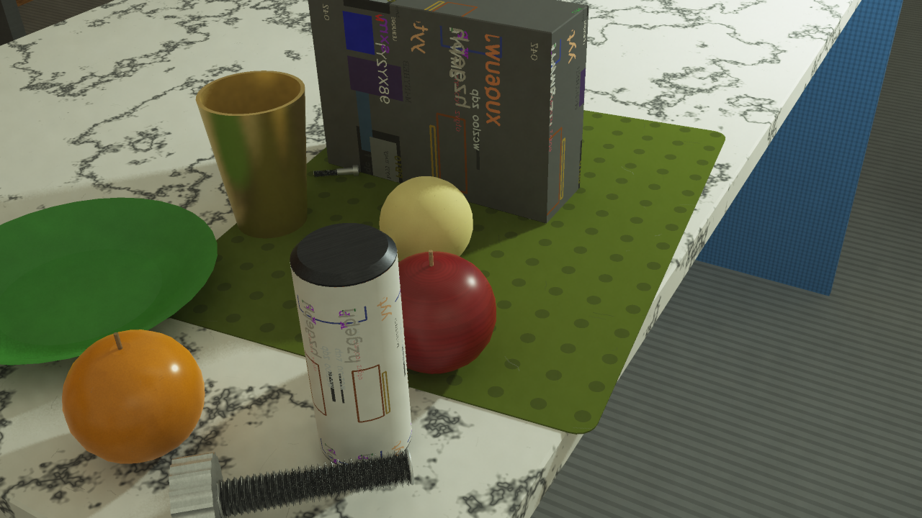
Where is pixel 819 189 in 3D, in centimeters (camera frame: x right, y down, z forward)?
(71.3, -13.8, 183.7)

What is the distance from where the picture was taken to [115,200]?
2.349ft

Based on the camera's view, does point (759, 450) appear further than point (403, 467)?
Yes

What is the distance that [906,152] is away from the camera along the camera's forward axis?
8.042 feet

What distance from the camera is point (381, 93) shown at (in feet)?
2.401

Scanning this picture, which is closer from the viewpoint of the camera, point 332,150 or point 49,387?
point 49,387

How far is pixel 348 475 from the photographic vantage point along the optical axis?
18.49 inches

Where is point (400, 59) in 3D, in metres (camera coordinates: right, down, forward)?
(-0.046, -0.153, 0.704)

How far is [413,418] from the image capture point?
21.46 inches

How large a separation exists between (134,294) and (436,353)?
24.2 cm

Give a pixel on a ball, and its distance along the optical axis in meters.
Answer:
(427, 217), 0.624 meters

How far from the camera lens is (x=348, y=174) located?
30.81 inches

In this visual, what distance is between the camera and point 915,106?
267.2 centimetres

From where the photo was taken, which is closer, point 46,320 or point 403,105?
point 46,320

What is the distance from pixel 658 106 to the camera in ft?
2.896

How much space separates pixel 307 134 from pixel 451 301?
0.375 metres

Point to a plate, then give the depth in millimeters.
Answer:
(96,273), 669 millimeters

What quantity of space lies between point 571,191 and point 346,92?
7.85 inches

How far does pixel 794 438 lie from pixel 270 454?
1.307m
